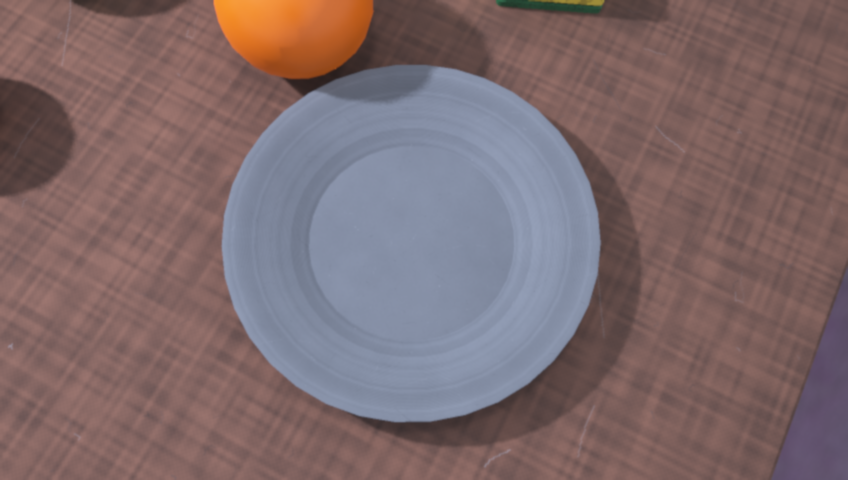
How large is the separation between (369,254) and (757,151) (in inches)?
7.99

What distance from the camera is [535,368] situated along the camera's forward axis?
32.3 cm

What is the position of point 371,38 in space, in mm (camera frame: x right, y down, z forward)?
(-28, -108, 398)

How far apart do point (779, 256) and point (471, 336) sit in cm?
15.5

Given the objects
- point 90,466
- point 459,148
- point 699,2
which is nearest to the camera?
point 90,466

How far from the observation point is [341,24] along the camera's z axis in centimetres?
34.2

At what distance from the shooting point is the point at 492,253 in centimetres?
35.5

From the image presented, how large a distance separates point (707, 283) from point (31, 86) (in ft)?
1.167

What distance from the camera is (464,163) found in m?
0.370

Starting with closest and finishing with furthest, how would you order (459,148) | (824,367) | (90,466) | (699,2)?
(90,466), (459,148), (699,2), (824,367)

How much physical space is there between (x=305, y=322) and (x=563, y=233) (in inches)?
4.96

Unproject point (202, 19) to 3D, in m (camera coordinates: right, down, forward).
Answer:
(-0.119, -0.119, 0.402)

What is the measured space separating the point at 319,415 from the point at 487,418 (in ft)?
0.247

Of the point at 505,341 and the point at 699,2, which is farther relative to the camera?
the point at 699,2

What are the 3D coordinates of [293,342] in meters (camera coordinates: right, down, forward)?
(-0.058, 0.045, 0.330)

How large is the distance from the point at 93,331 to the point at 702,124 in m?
0.316

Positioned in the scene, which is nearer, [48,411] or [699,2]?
[48,411]

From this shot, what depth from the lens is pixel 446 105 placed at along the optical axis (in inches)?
14.60

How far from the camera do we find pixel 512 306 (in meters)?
0.343

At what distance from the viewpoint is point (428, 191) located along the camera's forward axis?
365 millimetres

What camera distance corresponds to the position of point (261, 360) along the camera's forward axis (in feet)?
1.124

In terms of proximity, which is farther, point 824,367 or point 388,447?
point 824,367

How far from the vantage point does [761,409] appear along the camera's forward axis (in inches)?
13.23
